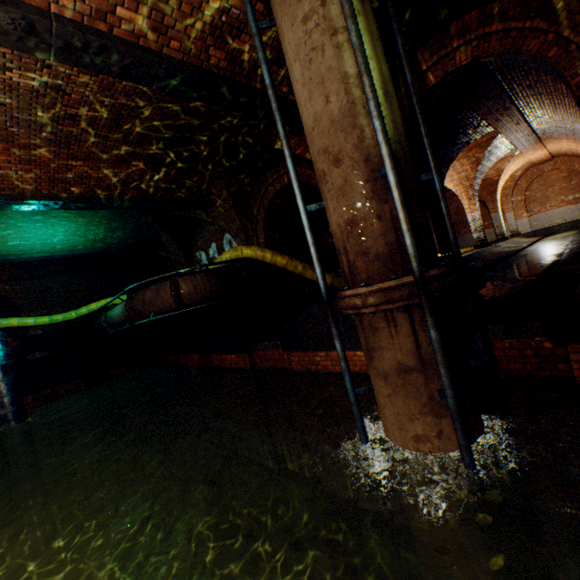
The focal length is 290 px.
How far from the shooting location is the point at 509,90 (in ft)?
27.2

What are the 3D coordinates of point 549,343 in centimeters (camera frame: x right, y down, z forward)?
(332, 69, 371)

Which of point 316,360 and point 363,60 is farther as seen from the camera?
point 316,360

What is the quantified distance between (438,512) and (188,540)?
26.3ft

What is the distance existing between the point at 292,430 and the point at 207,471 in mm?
4545

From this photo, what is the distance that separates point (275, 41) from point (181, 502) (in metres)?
12.3

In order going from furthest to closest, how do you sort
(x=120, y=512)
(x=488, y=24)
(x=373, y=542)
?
(x=120, y=512) → (x=373, y=542) → (x=488, y=24)

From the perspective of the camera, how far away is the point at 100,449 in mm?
12930

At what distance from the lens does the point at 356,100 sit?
2.77 m

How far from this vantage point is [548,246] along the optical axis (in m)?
11.2

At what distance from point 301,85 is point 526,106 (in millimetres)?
10877

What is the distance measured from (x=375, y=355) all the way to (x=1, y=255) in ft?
42.6

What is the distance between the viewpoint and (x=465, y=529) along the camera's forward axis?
2.78 metres

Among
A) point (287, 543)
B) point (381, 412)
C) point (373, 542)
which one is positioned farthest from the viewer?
point (287, 543)

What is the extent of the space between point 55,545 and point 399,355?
518 inches

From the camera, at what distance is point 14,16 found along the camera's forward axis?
3109 mm

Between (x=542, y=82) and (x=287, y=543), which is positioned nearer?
(x=287, y=543)

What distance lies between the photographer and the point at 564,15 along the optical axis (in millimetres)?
4371

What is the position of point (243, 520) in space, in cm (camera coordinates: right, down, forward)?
(-124, 615, 773)

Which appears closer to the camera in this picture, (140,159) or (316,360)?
(316,360)

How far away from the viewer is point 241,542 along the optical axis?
718 cm

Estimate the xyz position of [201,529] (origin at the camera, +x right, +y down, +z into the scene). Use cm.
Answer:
(-244, 663, 802)

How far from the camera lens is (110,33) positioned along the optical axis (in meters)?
3.68
